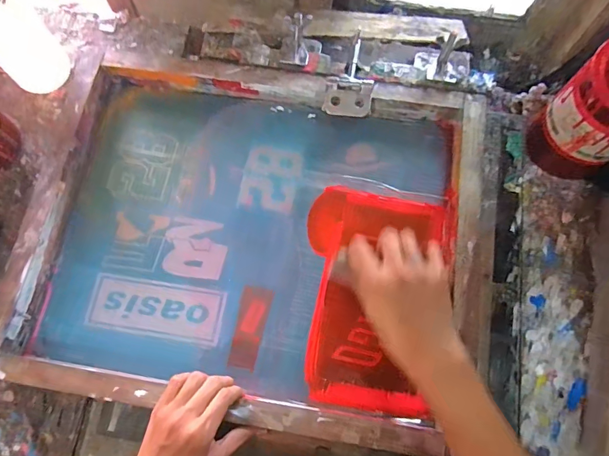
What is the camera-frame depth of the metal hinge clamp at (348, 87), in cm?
53.5
